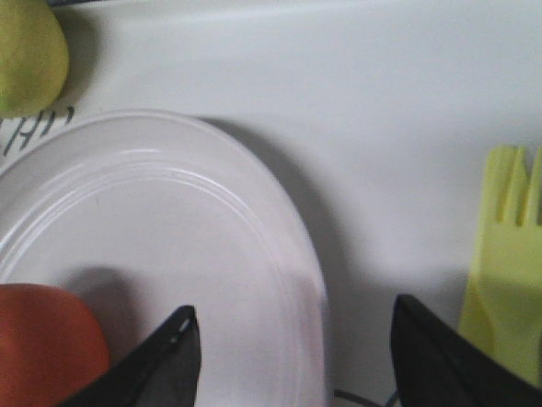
Relative to where the gripper currently aims, the orange lies 81 mm left and 25 mm down.
The side of the gripper that the plate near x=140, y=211 is on is the left.
The forward offset of the orange from the gripper's fingertips along the approach axis is 26 mm.
